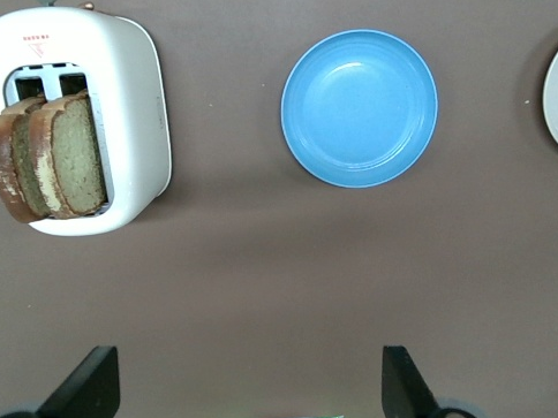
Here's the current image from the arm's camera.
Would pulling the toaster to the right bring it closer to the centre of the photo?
yes
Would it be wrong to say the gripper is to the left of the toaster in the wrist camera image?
yes
